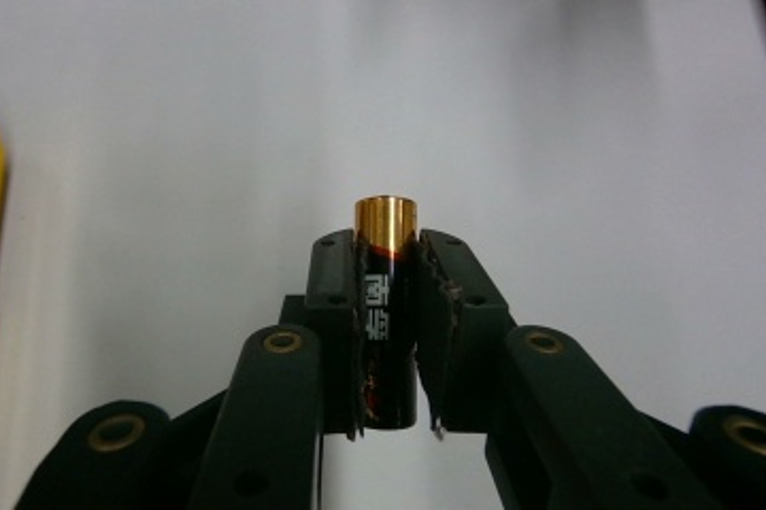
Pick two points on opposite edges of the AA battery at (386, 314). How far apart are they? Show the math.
True span ≈ 4.7 cm
Edges: (386, 196), (386, 428)
Span in pixels = 428 - 196 = 232 px
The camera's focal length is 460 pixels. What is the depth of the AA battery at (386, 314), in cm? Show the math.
Depth = focal length * true span / span in pixels = 460 * 4.7 / 232 = 9.3 cm
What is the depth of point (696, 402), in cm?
17.0
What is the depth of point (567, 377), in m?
0.063
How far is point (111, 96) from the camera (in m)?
0.203
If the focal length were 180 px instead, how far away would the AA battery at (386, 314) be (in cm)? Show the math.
Depth = focal length * true span / span in pixels = 180 * 4.7 / 232 = 3.6 cm
